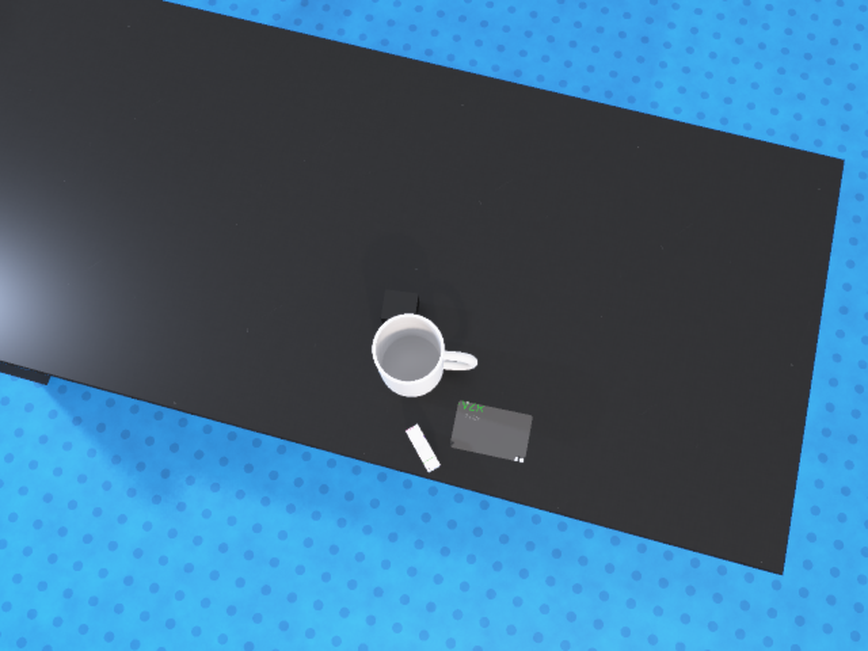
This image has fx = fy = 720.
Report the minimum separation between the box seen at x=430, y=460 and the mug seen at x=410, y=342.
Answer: 1.4 inches
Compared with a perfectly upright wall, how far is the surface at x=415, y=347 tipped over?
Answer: 90 deg
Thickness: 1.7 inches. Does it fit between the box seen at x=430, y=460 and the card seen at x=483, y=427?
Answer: nope
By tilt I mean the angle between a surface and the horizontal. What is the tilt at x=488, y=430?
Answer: 0 deg
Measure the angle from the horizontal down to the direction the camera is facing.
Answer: 77 deg
